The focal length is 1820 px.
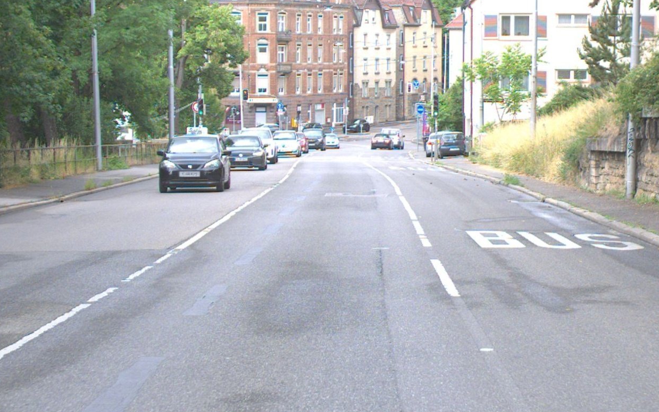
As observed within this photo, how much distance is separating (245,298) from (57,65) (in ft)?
104

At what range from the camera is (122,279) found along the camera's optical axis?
18324 millimetres

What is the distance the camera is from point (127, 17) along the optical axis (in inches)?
2970

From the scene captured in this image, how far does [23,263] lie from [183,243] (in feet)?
11.7

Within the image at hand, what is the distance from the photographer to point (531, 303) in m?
16.2

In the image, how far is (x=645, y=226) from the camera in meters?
28.0

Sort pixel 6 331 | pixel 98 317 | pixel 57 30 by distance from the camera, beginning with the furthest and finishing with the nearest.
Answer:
pixel 57 30 > pixel 98 317 > pixel 6 331

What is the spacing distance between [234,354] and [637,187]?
2747cm

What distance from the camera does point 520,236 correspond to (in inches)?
1028

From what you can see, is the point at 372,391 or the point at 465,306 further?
the point at 465,306

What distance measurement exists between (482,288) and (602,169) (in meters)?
26.7

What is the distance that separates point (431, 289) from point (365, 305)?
1.62m

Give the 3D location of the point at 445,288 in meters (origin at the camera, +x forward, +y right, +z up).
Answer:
(17.61, 1.12, -0.79)

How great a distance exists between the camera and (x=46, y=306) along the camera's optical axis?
51.3 ft

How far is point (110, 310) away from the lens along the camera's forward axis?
1512 centimetres

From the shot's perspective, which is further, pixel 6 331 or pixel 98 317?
pixel 98 317

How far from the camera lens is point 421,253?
22.8 m

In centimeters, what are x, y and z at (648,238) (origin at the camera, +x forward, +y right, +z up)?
(2588, 455, -46)

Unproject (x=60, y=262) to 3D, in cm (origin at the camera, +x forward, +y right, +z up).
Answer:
(2079, -305, -64)

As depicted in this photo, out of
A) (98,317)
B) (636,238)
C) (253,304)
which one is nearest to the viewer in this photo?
(98,317)

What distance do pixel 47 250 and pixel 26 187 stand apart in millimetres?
19427

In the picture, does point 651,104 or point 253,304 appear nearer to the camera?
point 253,304

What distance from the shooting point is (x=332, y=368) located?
11.5m
